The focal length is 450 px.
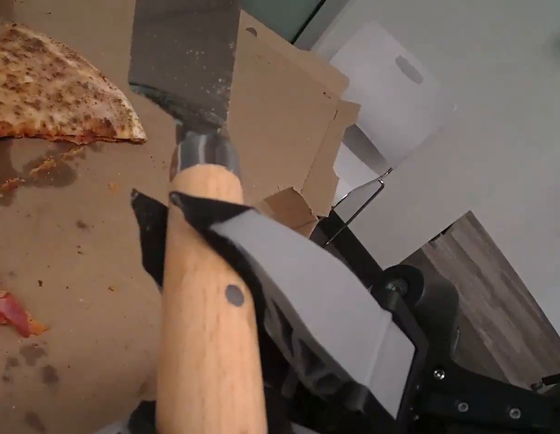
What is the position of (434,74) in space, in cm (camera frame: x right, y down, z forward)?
(57.0, -52.7, 173.5)

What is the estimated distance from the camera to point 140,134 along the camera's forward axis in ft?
1.462

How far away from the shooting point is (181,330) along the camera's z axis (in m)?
0.103

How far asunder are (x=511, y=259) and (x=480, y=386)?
2.365m

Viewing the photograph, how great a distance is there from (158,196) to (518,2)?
1643 millimetres

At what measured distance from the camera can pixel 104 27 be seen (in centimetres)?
57.2

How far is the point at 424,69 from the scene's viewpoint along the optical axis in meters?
1.691

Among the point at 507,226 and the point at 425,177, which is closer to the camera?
the point at 425,177

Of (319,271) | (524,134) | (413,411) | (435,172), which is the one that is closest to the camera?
(319,271)

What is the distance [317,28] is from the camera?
185.1cm

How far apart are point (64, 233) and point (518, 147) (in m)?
1.762

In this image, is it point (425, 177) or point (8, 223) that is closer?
point (8, 223)

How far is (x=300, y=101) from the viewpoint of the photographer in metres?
0.788

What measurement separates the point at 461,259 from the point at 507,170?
140.9 centimetres

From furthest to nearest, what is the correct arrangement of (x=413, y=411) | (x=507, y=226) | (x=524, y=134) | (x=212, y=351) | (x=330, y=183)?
(x=507, y=226) → (x=524, y=134) → (x=330, y=183) → (x=413, y=411) → (x=212, y=351)

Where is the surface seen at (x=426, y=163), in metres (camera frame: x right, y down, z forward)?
(0.581, -0.214, 1.843)

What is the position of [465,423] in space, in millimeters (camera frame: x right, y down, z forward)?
(60, 63, 133)

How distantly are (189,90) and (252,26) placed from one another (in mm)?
792

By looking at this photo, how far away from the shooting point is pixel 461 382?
5.78 inches

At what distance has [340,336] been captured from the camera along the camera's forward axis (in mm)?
123

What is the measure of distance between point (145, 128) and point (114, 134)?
61 millimetres

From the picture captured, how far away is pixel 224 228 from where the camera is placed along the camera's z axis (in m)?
0.108

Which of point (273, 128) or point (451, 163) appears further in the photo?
point (451, 163)
